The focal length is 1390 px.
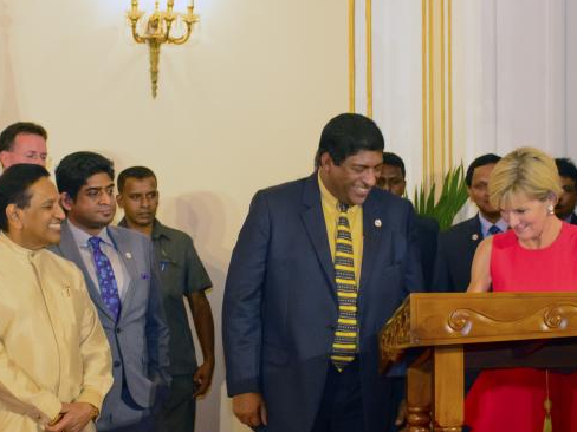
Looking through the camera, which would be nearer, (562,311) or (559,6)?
(562,311)

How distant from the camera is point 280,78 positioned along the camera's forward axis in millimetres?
6583

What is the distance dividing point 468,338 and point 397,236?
3.29 ft

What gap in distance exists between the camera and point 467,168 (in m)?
6.46

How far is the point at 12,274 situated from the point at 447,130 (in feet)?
10.4

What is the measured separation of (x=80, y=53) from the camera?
6233mm

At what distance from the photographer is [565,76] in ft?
21.6

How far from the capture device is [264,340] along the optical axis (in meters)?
4.07

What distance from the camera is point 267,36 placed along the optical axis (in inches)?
259

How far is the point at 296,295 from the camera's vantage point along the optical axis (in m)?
4.01

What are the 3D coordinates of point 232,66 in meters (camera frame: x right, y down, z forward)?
(-0.26, -0.70, 6.52)

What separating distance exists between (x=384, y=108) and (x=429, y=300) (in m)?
3.65

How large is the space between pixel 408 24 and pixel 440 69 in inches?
10.9

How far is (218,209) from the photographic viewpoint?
6.46m

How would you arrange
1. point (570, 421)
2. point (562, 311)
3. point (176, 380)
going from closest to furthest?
1. point (562, 311)
2. point (570, 421)
3. point (176, 380)

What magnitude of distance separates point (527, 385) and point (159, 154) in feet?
9.71

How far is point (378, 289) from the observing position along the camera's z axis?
402 cm

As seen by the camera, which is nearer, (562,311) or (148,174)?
(562,311)

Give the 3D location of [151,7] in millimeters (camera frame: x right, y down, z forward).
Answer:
(-625, -954, 6369)

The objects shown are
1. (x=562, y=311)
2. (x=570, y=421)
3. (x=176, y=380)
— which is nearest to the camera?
(x=562, y=311)

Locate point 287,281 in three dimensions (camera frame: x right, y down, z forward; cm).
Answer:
(0, 19, 402)

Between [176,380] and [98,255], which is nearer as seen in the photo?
[98,255]

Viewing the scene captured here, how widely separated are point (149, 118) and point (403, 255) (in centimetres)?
252
